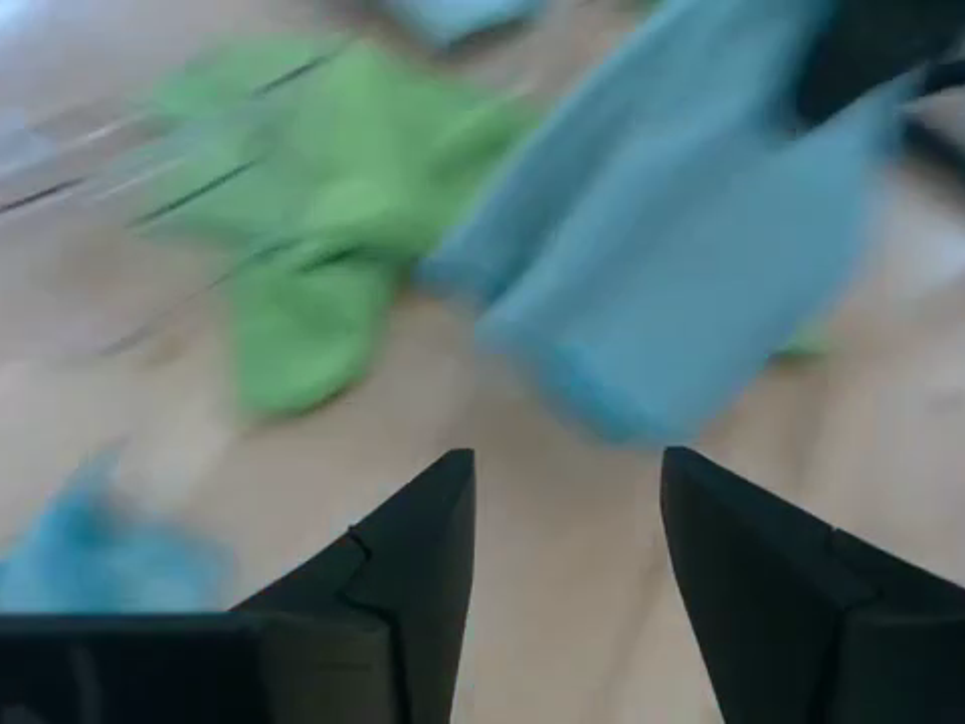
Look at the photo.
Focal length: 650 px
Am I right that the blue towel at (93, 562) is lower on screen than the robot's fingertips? Yes.
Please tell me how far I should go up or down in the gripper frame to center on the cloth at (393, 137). 5.3 centimeters up.
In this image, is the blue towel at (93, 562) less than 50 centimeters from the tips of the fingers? Yes.
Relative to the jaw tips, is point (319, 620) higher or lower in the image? Lower.
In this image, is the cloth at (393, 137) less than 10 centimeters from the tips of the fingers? No.
